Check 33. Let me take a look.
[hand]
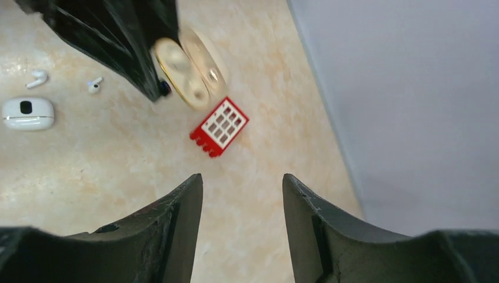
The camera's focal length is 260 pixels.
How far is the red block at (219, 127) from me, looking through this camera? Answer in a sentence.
From the lens, the red block at (219, 127) is about 45.8 centimeters away.

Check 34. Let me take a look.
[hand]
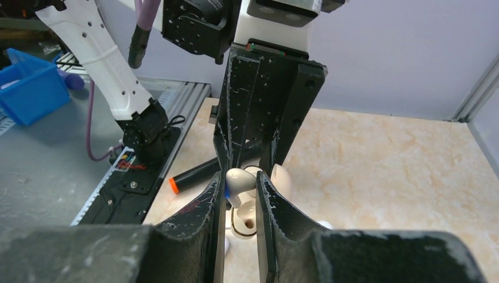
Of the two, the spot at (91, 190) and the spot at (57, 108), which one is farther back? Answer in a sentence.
Measured from the camera, the farther of the spot at (91, 190) and the spot at (57, 108) is the spot at (57, 108).

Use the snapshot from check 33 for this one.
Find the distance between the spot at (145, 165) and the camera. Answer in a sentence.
The camera is separated from the spot at (145, 165) by 42.0 centimeters.

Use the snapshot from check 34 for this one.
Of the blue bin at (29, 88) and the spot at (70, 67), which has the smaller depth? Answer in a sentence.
The blue bin at (29, 88) and the spot at (70, 67) differ in depth, and the closer of them is the blue bin at (29, 88).

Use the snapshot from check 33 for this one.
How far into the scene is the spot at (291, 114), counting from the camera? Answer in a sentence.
The spot at (291, 114) sits 58.5 centimeters from the camera.

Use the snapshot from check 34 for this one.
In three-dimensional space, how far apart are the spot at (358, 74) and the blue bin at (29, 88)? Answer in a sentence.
As the crow flies, the spot at (358, 74) to the blue bin at (29, 88) is 85.2 centimeters.

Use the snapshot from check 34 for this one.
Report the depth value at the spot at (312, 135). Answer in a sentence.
The spot at (312, 135) has a depth from the camera of 63.4 centimeters.

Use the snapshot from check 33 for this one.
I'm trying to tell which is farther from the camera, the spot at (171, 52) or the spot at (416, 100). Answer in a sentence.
Ranking the spot at (171, 52) and the spot at (416, 100) by depth, the farther comes out as the spot at (416, 100).

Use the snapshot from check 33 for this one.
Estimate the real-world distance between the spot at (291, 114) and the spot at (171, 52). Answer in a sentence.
The estimated distance from the spot at (171, 52) to the spot at (291, 114) is 43.9 centimeters.

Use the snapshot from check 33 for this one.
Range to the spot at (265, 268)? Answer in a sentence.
By my estimate, the spot at (265, 268) is 50.1 centimeters from the camera.

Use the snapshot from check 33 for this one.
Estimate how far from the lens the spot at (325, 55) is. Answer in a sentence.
In camera coordinates, the spot at (325, 55) has a depth of 62.1 centimeters.

